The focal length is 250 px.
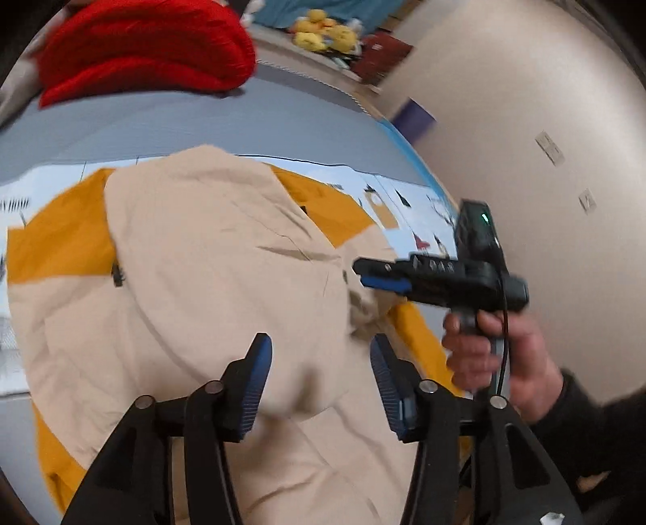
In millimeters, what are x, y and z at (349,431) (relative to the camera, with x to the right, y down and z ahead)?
(35, 187, 252)

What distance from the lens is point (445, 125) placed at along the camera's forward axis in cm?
103.7

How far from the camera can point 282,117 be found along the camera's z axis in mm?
569

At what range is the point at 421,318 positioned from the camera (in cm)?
43.0

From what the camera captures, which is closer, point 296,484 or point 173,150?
point 296,484

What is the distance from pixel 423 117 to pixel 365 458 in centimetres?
145.5

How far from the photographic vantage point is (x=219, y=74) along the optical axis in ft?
1.355

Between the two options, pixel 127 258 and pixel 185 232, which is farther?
pixel 185 232

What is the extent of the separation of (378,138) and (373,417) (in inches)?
39.51

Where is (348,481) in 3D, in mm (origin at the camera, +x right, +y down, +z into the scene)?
(31, 227, 201)

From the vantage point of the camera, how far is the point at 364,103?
109.1 centimetres

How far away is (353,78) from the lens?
101.7 cm

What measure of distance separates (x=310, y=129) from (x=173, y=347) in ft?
2.107

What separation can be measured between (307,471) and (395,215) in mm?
580

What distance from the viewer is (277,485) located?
0.177 m

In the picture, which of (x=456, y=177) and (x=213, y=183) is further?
(x=456, y=177)

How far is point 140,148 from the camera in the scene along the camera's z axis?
0.288 m

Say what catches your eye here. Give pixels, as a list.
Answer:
- beige wall (525, 120)
